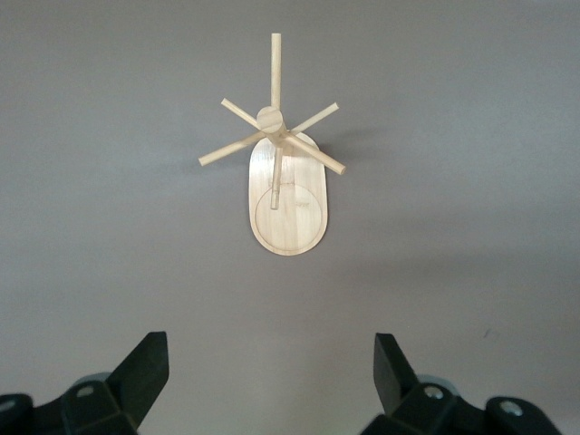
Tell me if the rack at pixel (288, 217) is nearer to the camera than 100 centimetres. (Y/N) Y.
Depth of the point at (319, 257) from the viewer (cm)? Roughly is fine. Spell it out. Sixty-four centimetres.
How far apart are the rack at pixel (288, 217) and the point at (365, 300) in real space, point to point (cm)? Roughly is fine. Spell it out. Twenty-one centimetres.
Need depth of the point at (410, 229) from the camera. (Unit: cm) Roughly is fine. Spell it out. Sixty-three centimetres.
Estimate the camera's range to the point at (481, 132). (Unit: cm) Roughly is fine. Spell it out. Sixty centimetres.
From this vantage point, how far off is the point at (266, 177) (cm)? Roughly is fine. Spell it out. Sixty-one centimetres.
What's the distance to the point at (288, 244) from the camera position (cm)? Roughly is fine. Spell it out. Sixty-three centimetres.
